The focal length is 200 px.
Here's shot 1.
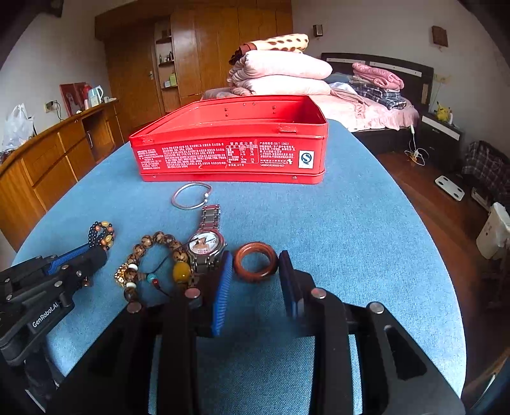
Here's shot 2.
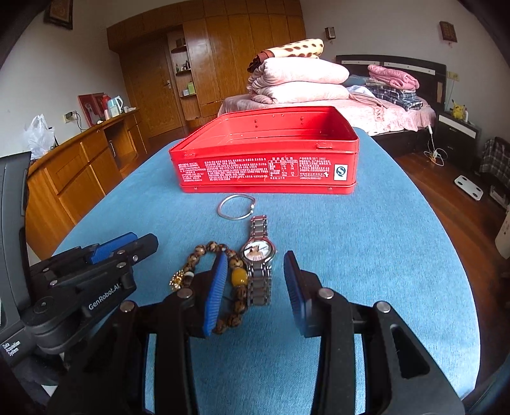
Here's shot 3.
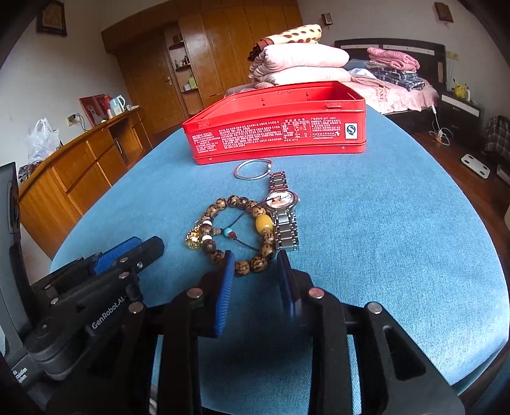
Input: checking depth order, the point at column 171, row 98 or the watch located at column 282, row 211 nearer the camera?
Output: watch located at column 282, row 211
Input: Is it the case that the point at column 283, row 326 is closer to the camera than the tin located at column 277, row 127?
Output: yes
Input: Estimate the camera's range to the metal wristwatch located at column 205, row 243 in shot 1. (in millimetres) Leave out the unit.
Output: 146
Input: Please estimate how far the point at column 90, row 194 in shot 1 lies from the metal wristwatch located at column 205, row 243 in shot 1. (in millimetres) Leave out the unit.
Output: 268
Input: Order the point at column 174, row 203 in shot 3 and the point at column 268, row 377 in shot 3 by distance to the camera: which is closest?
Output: point at column 268, row 377 in shot 3
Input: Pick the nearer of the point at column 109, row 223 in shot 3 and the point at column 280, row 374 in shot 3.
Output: point at column 280, row 374 in shot 3
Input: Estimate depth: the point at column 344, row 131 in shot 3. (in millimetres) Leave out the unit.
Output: 203
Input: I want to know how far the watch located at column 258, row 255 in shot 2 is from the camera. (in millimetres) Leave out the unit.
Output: 163
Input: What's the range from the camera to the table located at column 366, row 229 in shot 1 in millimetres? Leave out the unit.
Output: 154
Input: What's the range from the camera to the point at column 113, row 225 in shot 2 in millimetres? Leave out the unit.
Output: 251
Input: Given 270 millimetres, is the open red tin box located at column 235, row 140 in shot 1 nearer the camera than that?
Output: yes
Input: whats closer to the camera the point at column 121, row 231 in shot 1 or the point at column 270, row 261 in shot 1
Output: point at column 270, row 261 in shot 1
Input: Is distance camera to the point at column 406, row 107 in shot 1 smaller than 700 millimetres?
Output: no
